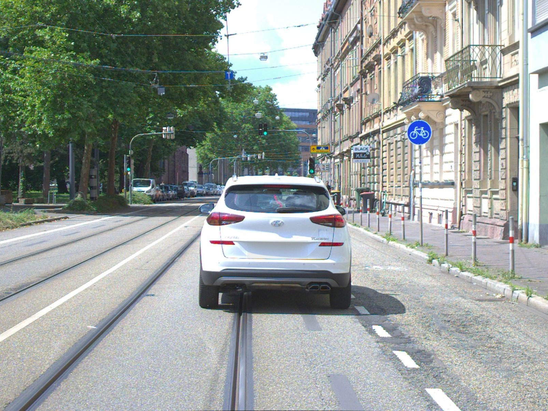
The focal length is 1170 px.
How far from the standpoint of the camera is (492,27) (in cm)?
3342

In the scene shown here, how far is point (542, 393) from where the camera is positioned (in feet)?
29.4

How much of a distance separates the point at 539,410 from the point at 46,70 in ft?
158

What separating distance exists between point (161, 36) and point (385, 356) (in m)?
49.6

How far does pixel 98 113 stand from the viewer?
179 feet

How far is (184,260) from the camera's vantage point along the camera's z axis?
76.7ft

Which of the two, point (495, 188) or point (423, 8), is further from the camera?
point (423, 8)

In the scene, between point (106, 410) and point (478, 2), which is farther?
point (478, 2)

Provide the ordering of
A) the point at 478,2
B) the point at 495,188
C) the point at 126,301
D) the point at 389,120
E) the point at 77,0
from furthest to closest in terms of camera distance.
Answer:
the point at 389,120 > the point at 77,0 > the point at 478,2 > the point at 495,188 > the point at 126,301

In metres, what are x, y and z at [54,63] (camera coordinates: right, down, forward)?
(-10.13, -6.53, 54.23)

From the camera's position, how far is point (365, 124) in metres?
73.6

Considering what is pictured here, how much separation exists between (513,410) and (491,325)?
5.04 meters

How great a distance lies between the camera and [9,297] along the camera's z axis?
15.4 m

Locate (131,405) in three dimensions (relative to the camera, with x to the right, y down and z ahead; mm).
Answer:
(-981, 1366, 8056)

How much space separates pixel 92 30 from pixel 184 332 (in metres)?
44.9

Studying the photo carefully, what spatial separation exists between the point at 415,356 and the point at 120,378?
9.74 feet

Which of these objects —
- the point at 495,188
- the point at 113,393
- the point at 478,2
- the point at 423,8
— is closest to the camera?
the point at 113,393

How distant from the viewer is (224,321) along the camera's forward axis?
43.5 ft

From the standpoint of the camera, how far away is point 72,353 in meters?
10.6

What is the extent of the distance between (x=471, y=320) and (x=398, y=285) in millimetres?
4674

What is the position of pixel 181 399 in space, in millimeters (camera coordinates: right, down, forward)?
(-658, 1376, 8363)

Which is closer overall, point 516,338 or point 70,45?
point 516,338

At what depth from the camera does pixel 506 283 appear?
58.6ft
